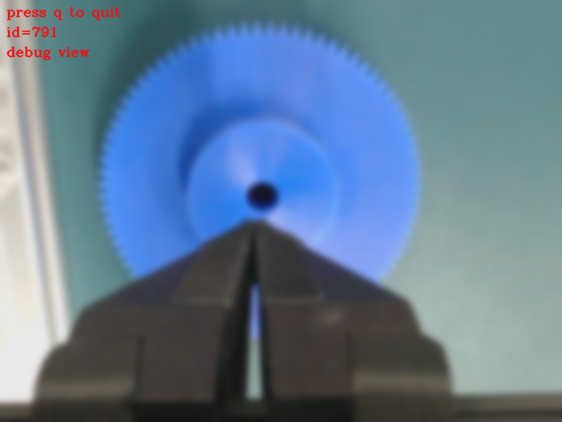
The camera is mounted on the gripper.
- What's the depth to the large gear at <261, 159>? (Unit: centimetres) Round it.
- 22 centimeters.
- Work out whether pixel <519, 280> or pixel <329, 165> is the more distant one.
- Pixel <519, 280>.
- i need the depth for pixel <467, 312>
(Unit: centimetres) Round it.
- 26 centimeters.
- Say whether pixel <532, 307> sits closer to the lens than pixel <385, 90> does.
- Nope.
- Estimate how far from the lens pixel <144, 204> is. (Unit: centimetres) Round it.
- 23 centimeters.
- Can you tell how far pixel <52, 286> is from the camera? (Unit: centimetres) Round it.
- 24 centimeters.
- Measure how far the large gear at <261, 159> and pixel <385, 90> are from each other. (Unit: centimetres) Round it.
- 6 centimeters.
